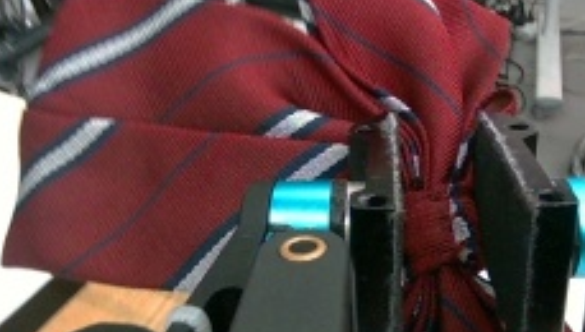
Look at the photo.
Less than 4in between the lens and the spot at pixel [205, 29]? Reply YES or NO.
NO.
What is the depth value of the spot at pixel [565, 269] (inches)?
3.0in.
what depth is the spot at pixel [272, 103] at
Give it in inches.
5.3in.
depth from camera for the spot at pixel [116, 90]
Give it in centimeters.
15.4cm.
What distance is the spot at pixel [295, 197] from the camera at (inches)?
3.3in.
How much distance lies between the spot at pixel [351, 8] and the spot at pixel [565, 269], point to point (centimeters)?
7.9cm.
